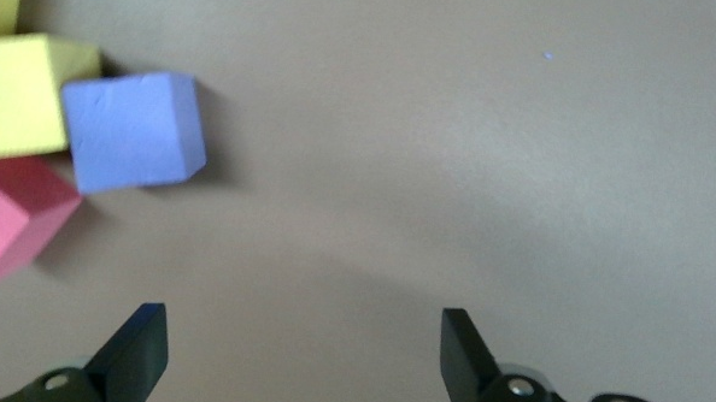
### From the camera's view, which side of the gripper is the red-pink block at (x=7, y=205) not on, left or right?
right

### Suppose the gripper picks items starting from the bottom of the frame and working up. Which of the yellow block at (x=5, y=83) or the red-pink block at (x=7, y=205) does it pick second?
the yellow block

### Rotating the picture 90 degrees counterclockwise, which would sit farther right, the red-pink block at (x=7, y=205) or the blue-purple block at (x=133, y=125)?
the red-pink block

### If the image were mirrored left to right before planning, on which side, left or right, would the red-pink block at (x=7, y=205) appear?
right

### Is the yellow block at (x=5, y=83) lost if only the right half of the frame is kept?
yes

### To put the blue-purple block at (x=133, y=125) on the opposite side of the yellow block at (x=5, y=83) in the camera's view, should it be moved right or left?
left

